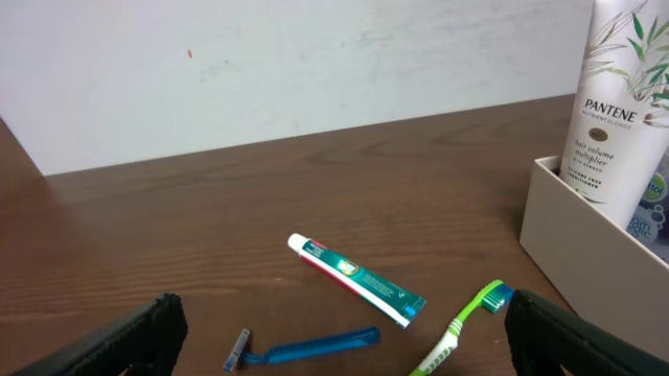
Prompt: Guess how far point (450, 277) is from the lens. A rough figure will do. Don't use digits.
Response: Twelve inches.

Prompt: Guess how far point (320, 168) is from the lens. A rough figure will do. Don't use digits.
Response: Twenty inches.

Prompt: Guess how far point (85, 59) is from the lens. A rough figure will do. Don't use digits.
Response: Twenty-one inches.

Prompt: Guess how far point (215, 84) is from the lens. A rough figure will do. Don't use digits.
Response: Twenty-two inches.

Prompt: Guess how far point (464, 305) is from the lens. A rough figure will do. Don't use digits.
Response: Eleven inches.

Prompt: Guess how far point (463, 38) is from the lens. A rough figure will do. Don't use digits.
Response: Twenty-one inches.

